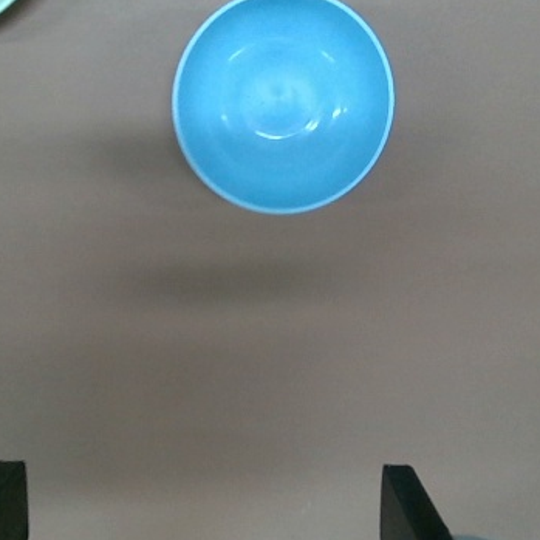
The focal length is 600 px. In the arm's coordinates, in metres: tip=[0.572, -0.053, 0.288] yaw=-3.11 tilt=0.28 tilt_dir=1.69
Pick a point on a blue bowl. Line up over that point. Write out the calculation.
Blue bowl: pixel (280, 99)
Going straight down, the gripper lands at: (218, 194)
Gap right in the picture ≈ 0.044 m
Gap up in the picture ≈ 0.067 m
Picture right, in the arm's axes = (cos(yaw), sin(yaw)) = (cos(-3.11), sin(-3.11)) = (-1.000, -0.032)
Picture up, in the arm's axes = (-sin(yaw), cos(yaw)) = (0.032, -1.000)
Move = gap right × picture right + gap up × picture up = 0.044 × (-1.000, -0.032) + 0.067 × (0.032, -1.000) = (-0.042, -0.068) m
Goal = tip + move = (0.572, -0.053) + (-0.042, -0.068) = (0.530, -0.121) m
Length of the move = √((-0.042)² + (-0.068)²) = 0.080 m
Already lined up (within 0.02 m)? 0.080 ≥ 0.02, so no
